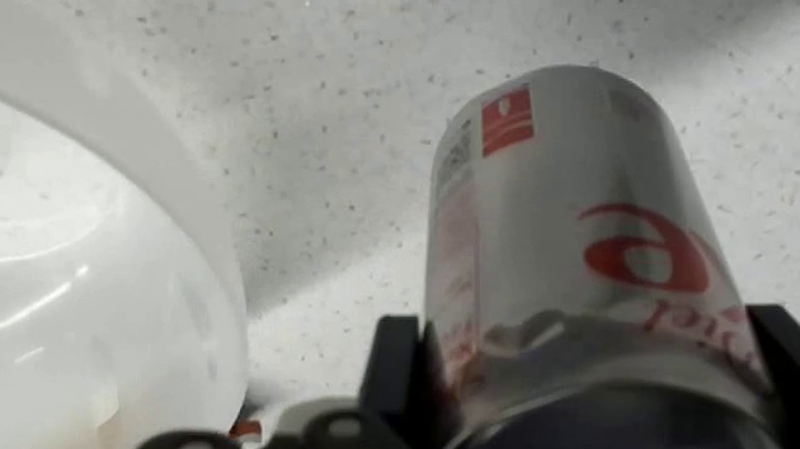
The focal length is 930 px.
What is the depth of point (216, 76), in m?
0.30
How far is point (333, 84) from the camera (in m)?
0.30
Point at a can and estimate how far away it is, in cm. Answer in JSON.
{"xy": [606, 387], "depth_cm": 12.3}
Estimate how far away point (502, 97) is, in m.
0.19
